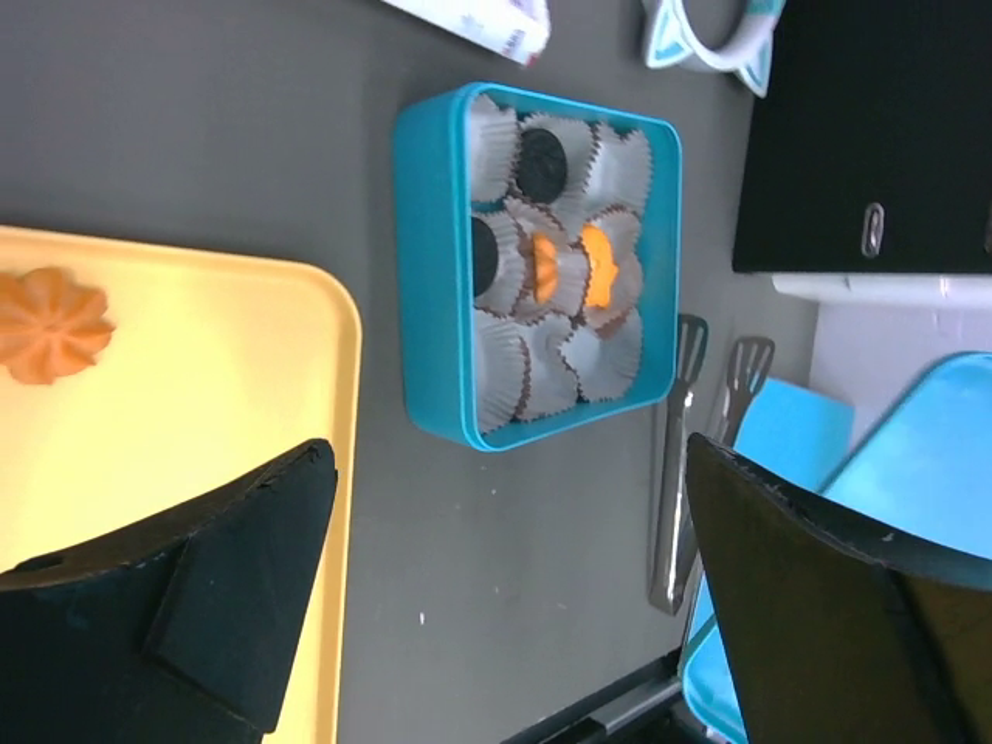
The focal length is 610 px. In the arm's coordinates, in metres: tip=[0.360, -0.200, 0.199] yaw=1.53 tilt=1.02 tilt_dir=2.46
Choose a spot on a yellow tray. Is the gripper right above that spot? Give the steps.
Yellow tray: pixel (228, 365)
Spot straight below the gripper: (242, 381)
Error right in the image ≈ -0.005 m
Error up in the image ≈ 0.009 m
Image right, in the arm's axes = (cos(yaw), sin(yaw)) = (cos(1.53), sin(1.53)) = (0.041, 0.999)
Image up, in the arm's axes = (-sin(yaw), cos(yaw)) = (-0.999, 0.041)
Move = error right × image right + error up × image up = -0.005 × (0.041, 0.999) + 0.009 × (-0.999, 0.041) = (-0.009, -0.005) m
Target = tip + move = (0.360, -0.200) + (-0.009, -0.005) = (0.351, -0.205) m
Length of the move = √((-0.009)² + (-0.005)²) = 0.010 m
Lined up (within 0.02 m)? 0.010 < 0.02, so yes
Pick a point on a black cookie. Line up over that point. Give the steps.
Black cookie: pixel (543, 169)
Spot straight below the gripper: (242, 381)
Error right in the image ≈ 0.178 m
Error up in the image ≈ 0.115 m
Image right, in the arm's axes = (cos(yaw), sin(yaw)) = (cos(1.53), sin(1.53)) = (0.041, 0.999)
Image up, in the arm's axes = (-sin(yaw), cos(yaw)) = (-0.999, 0.041)
Move = error right × image right + error up × image up = 0.178 × (0.041, 0.999) + 0.115 × (-0.999, 0.041) = (-0.108, 0.183) m
Target = tip + move = (0.360, -0.200) + (-0.108, 0.183) = (0.252, -0.017) m
Length of the move = √((-0.108)² + 0.183²) = 0.212 m
Lined up already (within 0.02 m)? 0.212 ≥ 0.02, so no
